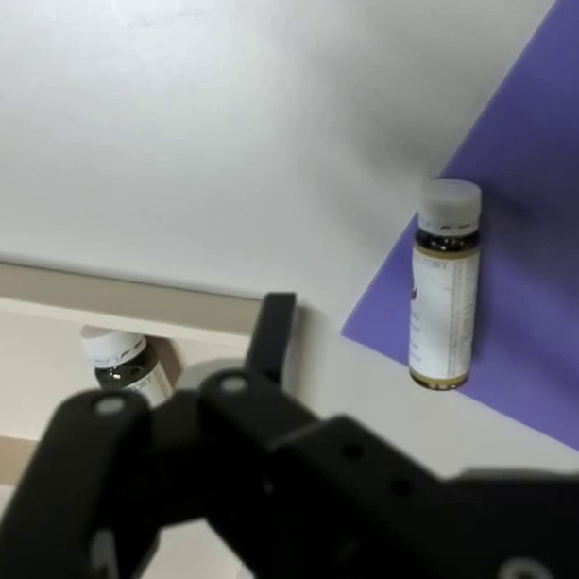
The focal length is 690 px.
Give the horizontal direction the bottle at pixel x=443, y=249 has to move in to be centred in the image.
left
Is the width of the bottle too great for fingers that open to 4.2 cm?
no
